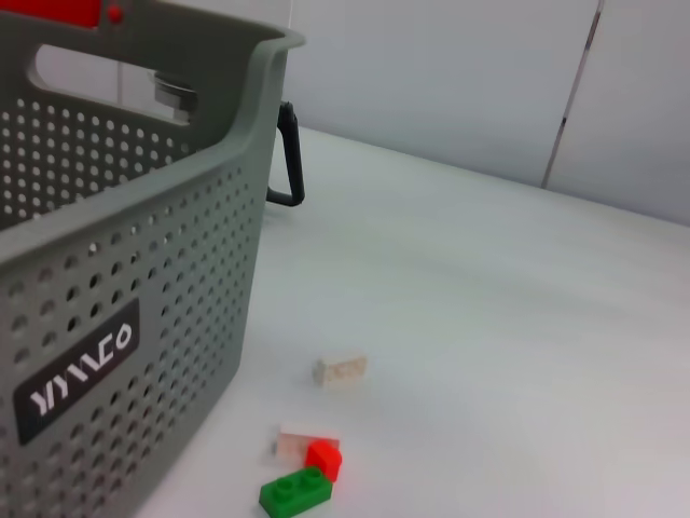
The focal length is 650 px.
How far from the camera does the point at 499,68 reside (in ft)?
2.75

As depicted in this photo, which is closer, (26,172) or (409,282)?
(26,172)

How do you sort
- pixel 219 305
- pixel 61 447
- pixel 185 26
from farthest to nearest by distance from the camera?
pixel 185 26 → pixel 219 305 → pixel 61 447

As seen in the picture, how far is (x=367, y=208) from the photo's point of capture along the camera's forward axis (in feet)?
2.23

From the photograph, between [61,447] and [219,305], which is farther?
[219,305]

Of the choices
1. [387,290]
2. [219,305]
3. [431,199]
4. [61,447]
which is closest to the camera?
[61,447]

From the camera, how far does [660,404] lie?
44.2 centimetres

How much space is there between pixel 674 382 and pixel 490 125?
47.9 cm

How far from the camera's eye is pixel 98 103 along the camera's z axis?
38.4 cm

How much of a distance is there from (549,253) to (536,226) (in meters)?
0.07

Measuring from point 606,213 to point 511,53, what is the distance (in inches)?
9.06

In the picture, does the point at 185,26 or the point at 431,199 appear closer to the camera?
the point at 185,26

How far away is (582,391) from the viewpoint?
43.9 centimetres

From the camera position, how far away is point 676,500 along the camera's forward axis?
357 mm

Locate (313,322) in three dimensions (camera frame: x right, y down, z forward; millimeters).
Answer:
(-17, 41, 457)

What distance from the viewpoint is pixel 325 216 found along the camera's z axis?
0.64 metres

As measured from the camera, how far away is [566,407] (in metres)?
0.42

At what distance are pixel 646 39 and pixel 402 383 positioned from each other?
589 mm

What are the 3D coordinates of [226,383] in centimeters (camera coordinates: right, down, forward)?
(-6.0, 6.5, 35.7)

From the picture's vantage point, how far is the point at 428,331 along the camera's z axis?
0.47 meters

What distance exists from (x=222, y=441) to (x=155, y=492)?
0.05 m

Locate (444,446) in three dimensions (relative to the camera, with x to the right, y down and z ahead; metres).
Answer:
(0.059, 0.101, 0.363)

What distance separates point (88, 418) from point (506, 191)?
67.8cm
